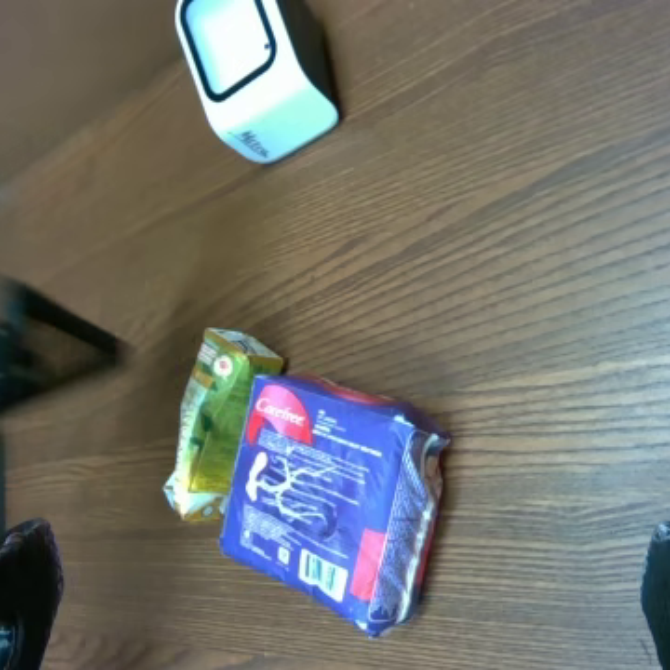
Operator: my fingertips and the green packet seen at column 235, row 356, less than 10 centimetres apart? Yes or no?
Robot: no
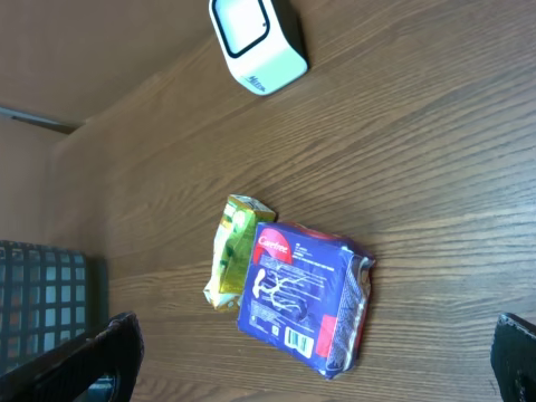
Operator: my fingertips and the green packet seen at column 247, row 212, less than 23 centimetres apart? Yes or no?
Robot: no
